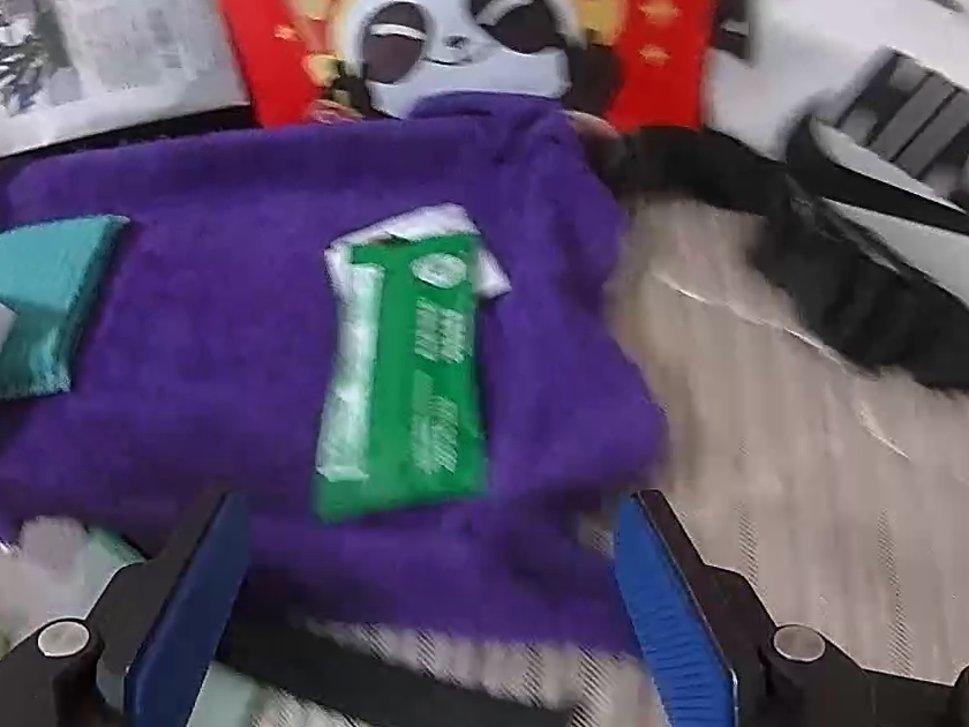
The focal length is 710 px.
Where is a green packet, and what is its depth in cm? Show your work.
Location: (406, 376)
Opposite edges: (332, 379), (475, 375)
Size in the image = √((475 - 332)² + (379 - 375)²) = 143 px
True size ≈ 5.2 cm
Depth = focal length · true size / size in the image = 710 · 5.2 / 143 = 25.8 cm
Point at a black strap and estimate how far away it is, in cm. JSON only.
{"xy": [406, 711], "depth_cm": 17.5}
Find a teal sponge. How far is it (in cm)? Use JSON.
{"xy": [43, 295], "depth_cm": 30.3}
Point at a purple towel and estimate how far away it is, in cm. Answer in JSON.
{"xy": [210, 342], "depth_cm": 28.7}
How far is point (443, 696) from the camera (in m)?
0.178
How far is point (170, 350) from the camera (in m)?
0.287
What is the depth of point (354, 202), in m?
0.334
